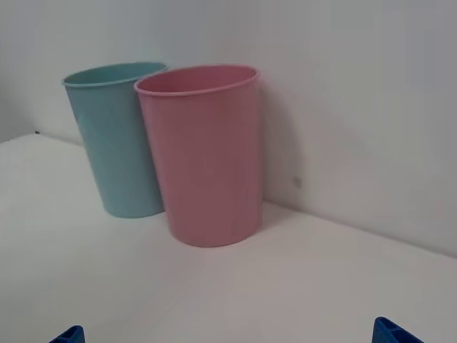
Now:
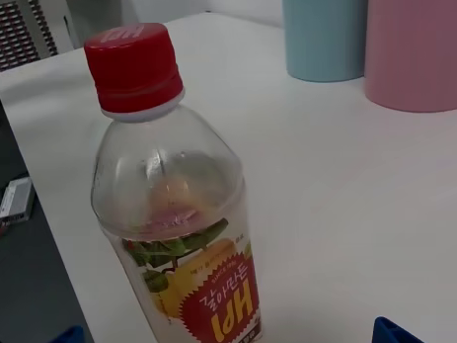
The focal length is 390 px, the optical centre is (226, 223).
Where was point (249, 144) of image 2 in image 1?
[54, 303]
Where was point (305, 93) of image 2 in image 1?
[116, 232]
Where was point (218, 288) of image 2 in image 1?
out of view
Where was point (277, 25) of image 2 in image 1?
hidden
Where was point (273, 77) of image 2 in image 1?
[89, 214]
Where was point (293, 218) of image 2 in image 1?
out of view
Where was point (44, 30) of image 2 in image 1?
out of view
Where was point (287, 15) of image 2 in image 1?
[91, 162]
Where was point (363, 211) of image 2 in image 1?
out of view
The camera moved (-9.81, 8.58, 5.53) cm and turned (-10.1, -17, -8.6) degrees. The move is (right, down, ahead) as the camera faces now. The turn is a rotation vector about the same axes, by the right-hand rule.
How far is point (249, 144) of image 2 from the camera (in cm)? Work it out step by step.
Match in image 1: (54, 303)
Lens distortion: small
With the camera's turn undone = (54, 303) rotated by (10.1, 17, 8.6) degrees = (177, 214)
Parallax in x = 177 - 249 = -72 px
Pixels from centre = 177 - 226 = -49 px
Depth = (focal length × move right - pixels from centre × move ahead) / parallax = (390 × (-9.81) - (-49) × 5.53) / (-72) = (-3825.9 - (-270.97)) / (-72) = -3554.93 / (-72) = 49.4 cm
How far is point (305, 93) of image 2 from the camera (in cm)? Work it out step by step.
Match in image 1: (116, 232)
Lens distortion: small
With the camera's turn undone = (116, 232) rotated by (10.1, 17, 8.6) degrees = (239, 156)
Parallax in x = 239 - 305 = -66 px
Pixels from centre = 239 - 226 = 13 px
Depth = (focal length × move right - pixels from centre × move ahead) / parallax = (390 × (-9.81) - 13 × 5.53) / (-66) = (-3825.9 - 71.89) / (-66) = -3897.79 / (-66) = 59.1 cm
